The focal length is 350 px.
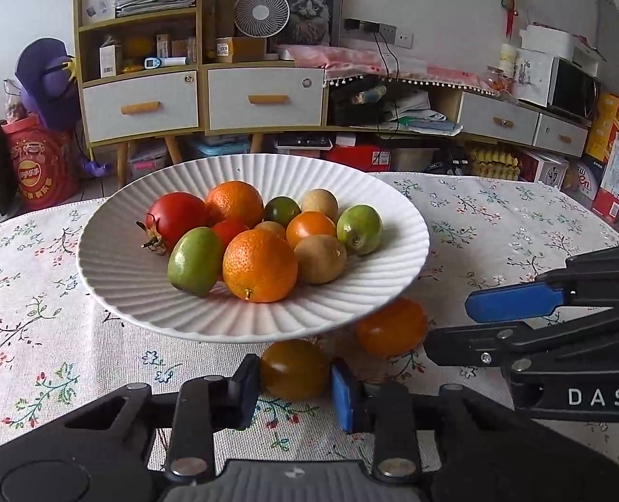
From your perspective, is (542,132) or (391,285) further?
(542,132)

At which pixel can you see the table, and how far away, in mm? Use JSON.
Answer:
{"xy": [20, 338], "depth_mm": 154}

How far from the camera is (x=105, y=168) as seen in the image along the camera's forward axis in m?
0.94

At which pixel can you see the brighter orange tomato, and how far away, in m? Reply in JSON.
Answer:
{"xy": [392, 327], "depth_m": 0.156}

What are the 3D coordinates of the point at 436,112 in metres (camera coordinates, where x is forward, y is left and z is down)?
(1.231, -0.490, -0.543)

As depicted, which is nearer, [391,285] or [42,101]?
[391,285]

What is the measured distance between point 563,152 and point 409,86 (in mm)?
937

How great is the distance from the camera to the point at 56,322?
16.8 cm

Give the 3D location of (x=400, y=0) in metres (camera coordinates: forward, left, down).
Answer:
(1.117, -0.371, -1.012)

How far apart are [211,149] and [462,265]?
3.266ft

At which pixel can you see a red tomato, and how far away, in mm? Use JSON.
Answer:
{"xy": [177, 217], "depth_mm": 189}

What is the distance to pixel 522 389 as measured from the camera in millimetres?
89

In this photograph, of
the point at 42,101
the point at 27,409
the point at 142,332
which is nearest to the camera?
the point at 27,409

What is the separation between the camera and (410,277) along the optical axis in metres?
0.15

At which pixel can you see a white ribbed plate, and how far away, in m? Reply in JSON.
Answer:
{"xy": [124, 286], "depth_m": 0.152}

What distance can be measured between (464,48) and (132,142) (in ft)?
4.52

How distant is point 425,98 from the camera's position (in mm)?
1154

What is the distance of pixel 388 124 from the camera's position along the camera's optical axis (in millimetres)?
1118

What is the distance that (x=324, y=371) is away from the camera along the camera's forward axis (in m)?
0.14

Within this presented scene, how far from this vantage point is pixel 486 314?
0.17 metres

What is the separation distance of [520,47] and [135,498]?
1.91 metres
